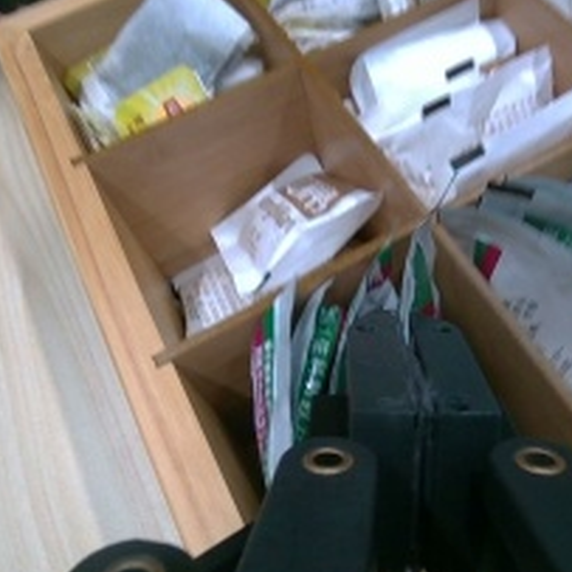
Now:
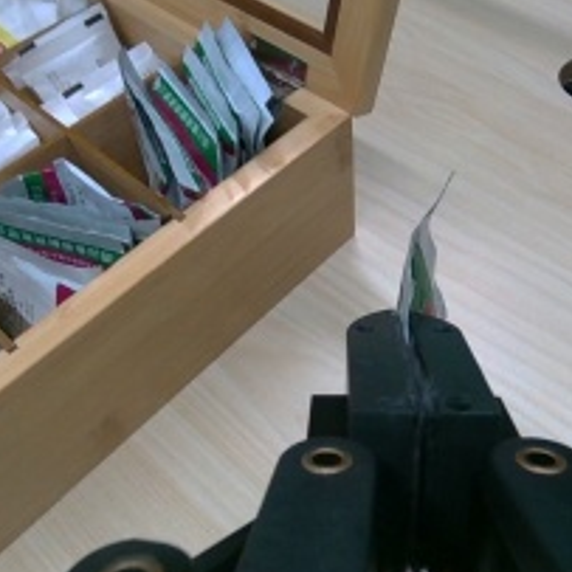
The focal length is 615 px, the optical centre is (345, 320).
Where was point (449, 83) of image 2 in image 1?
out of view
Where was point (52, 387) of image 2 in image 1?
out of view
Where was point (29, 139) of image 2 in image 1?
out of view
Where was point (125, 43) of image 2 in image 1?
out of view
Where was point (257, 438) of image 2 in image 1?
out of view
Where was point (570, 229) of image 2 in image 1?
out of view
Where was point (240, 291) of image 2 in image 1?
out of view
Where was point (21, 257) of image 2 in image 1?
out of view
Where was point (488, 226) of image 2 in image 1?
out of view
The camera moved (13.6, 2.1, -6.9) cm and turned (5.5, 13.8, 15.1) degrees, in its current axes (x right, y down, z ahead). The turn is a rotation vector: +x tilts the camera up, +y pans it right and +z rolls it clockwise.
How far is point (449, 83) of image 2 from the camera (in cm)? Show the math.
Match in image 1: out of view, so can't triangulate
Depth: about 36.9 cm
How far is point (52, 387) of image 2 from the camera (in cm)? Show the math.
Match in image 1: out of view, so can't triangulate
Depth: about 19.9 cm
